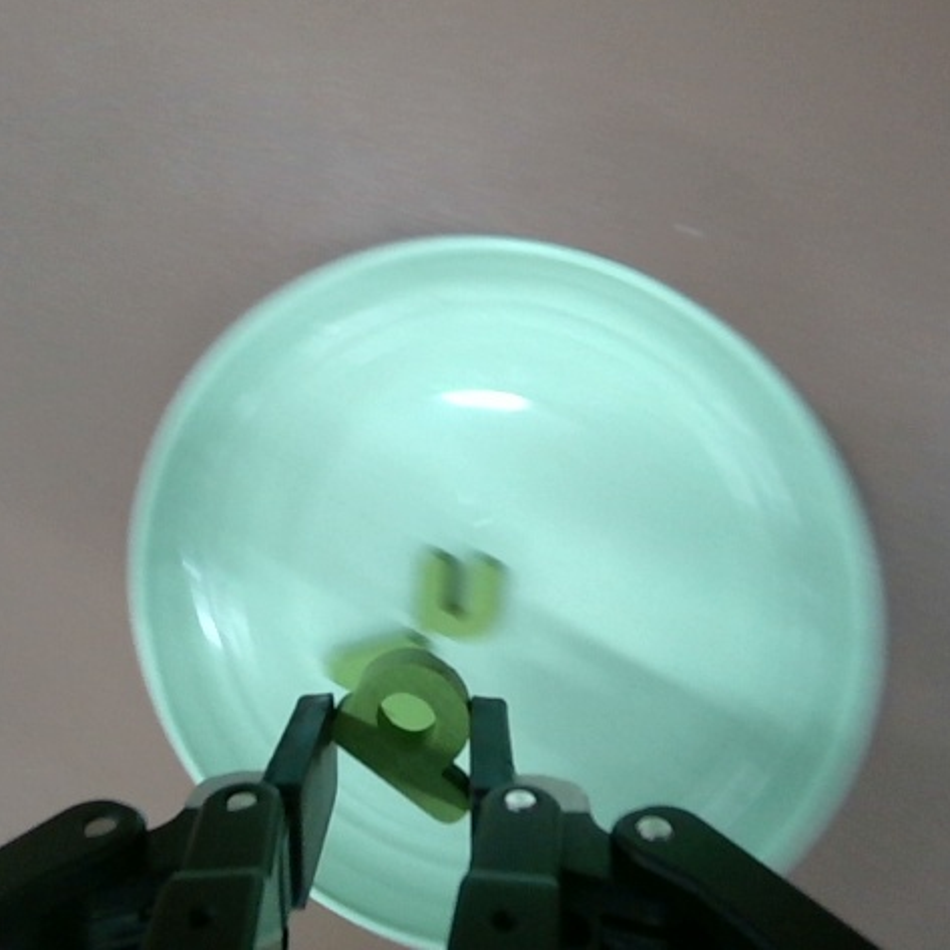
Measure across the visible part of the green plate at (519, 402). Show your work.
True span: about 19.7 cm
Edges: (143, 476), (878, 588)
Apparent span = sqrt((878 - 143)^2 + (588 - 476)^2) = 743 px
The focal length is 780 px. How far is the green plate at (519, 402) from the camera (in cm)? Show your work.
Depth = focal length * true span / apparent span = 780 * 19.7 / 743 = 20.7 cm
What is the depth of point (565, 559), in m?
0.218
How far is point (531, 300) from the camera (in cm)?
20.1
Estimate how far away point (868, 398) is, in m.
0.199
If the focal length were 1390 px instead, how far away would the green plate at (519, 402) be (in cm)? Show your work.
Depth = focal length * true span / apparent span = 1390 * 19.7 / 743 = 36.9 cm
